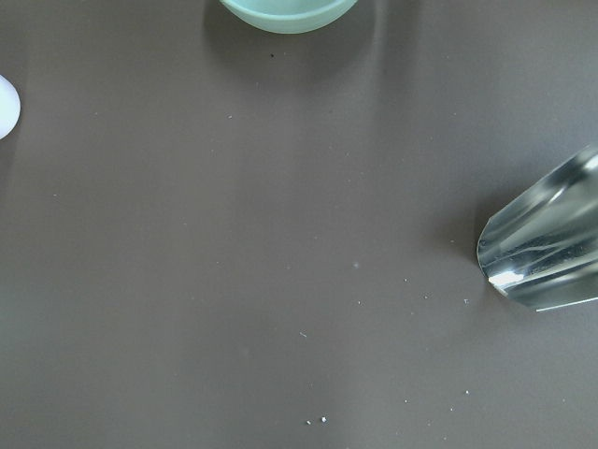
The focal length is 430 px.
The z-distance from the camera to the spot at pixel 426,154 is 0.320 metres.
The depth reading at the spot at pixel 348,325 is 0.313 metres.
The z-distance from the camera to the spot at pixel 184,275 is 0.328 metres.
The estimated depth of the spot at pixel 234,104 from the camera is 0.337 metres.
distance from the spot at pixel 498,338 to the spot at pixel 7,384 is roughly 0.369 metres
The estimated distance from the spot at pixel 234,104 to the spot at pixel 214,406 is 0.228 metres.
